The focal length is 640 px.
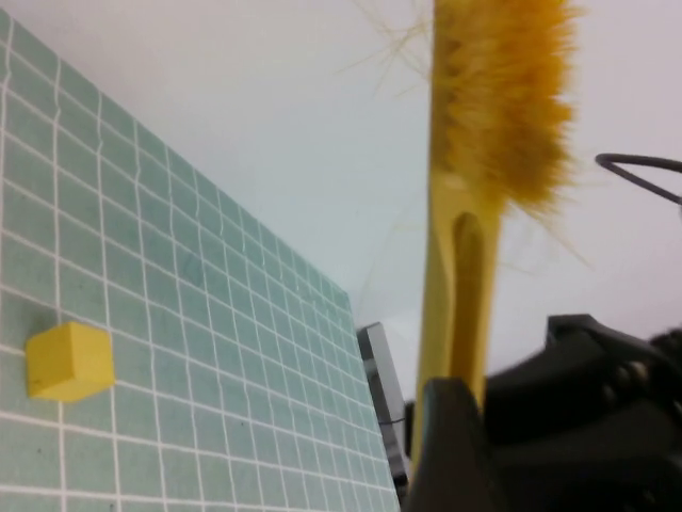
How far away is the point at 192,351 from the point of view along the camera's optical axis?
1.942ft

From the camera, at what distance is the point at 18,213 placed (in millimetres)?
454

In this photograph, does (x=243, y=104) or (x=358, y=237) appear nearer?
(x=243, y=104)

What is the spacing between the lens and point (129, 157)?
25.03 inches

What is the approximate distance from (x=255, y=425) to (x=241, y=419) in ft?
0.085

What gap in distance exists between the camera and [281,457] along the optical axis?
67.2 centimetres

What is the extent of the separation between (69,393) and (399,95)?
1.481 ft

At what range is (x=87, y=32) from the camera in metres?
0.545

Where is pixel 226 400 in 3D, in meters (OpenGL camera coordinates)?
(-0.106, -0.128, -0.612)

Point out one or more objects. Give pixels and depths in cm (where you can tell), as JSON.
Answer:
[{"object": "cube", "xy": [69, 361], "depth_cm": 39.2}, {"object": "brush", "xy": [496, 96]}]

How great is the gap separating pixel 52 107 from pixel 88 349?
0.249 meters

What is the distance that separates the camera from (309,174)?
0.775m

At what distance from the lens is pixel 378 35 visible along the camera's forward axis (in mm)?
613

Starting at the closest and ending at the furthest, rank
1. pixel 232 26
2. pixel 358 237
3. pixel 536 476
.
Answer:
pixel 536 476 → pixel 232 26 → pixel 358 237

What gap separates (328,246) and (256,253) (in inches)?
5.08

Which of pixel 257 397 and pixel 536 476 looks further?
pixel 257 397

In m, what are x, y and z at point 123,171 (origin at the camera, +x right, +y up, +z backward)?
(-0.203, 0.089, -0.611)

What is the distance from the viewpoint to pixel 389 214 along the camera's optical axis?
88.2 cm
